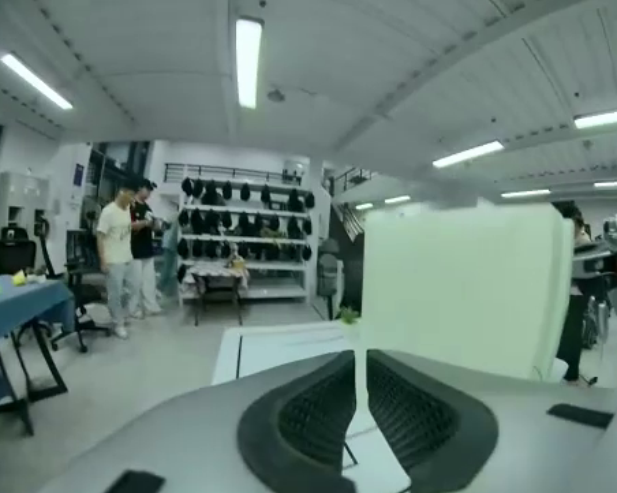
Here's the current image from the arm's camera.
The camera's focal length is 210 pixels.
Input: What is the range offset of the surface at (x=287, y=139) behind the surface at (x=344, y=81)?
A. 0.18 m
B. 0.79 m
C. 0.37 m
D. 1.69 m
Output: D. 1.69 m
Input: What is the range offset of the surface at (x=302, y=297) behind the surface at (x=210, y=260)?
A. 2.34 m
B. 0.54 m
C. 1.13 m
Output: B. 0.54 m
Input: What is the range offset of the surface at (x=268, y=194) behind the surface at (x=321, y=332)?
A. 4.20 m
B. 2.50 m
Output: B. 2.50 m
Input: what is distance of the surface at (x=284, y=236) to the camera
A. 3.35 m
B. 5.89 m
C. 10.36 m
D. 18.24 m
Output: A. 3.35 m
